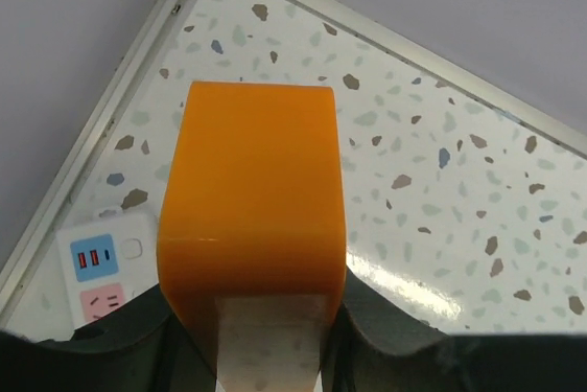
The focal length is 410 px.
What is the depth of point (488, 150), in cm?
42.8
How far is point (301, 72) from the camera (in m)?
0.410
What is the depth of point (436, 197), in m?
0.415
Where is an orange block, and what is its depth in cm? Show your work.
Location: (252, 237)
Edge pixels: (158, 247), (345, 247)
Size in pixels = 345 - 158 = 187 px
Physical size ≈ 3.2 cm
Depth = focal length * physical size / size in pixels = 410 * 3.2 / 187 = 7.0 cm
